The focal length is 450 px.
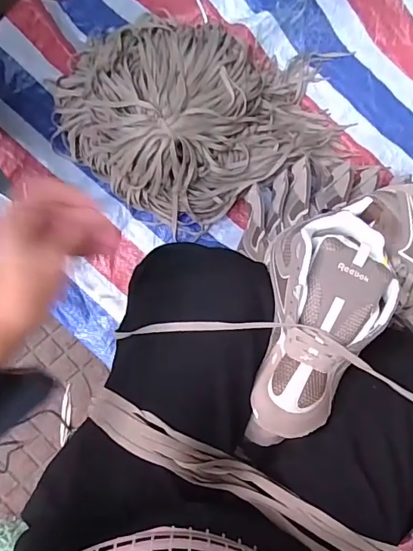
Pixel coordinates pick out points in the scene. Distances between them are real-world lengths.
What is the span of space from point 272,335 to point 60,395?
47.5cm

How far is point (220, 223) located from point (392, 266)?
412 mm

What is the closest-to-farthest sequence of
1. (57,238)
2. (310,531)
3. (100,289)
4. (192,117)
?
(57,238) < (310,531) < (192,117) < (100,289)

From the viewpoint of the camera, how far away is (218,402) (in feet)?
1.458

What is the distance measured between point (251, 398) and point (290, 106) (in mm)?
589

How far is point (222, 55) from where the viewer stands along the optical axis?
79.1 centimetres

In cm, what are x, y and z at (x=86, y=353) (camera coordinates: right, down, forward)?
(-21.1, 14.6, 81.5)

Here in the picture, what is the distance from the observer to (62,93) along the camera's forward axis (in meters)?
0.846

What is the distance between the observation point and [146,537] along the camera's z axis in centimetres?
34.2

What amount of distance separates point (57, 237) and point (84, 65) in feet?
1.930

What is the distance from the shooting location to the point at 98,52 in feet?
2.703

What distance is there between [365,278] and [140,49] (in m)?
0.547

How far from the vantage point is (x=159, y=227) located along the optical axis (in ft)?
2.795

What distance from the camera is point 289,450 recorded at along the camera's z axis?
0.489m

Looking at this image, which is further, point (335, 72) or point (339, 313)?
point (335, 72)

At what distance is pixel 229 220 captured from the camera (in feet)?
2.804

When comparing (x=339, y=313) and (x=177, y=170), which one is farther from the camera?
(x=177, y=170)

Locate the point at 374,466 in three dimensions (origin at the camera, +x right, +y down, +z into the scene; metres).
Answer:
(0.174, 0.196, 0.421)

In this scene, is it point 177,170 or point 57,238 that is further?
point 177,170

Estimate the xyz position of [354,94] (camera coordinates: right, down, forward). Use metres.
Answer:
(0.278, -0.323, 0.884)

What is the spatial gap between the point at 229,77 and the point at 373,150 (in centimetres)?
28.9

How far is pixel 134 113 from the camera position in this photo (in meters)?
0.747

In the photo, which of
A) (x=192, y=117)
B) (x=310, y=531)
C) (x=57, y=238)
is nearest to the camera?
(x=57, y=238)
